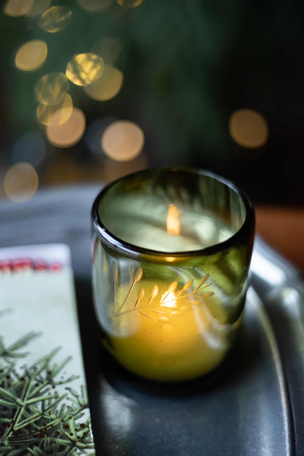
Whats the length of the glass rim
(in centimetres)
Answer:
7.8 cm
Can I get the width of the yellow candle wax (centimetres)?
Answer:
6.1 cm
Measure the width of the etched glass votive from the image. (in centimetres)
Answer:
7.8 cm
